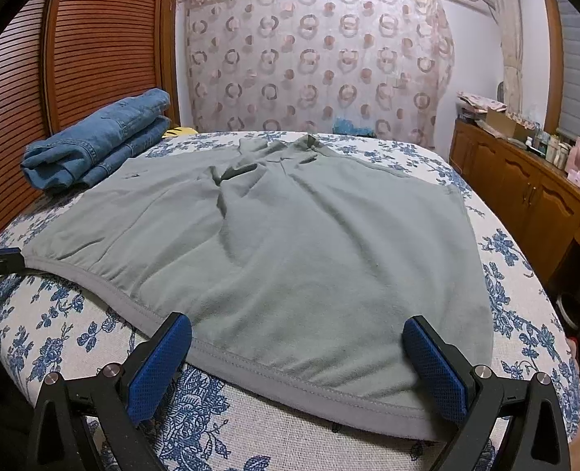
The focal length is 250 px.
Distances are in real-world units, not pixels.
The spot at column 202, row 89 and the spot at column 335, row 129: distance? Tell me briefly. roughly 3.9 feet
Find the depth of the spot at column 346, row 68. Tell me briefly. The depth is 5.3 feet.
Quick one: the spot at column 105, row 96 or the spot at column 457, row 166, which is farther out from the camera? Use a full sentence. The spot at column 457, row 166 is the more distant one.
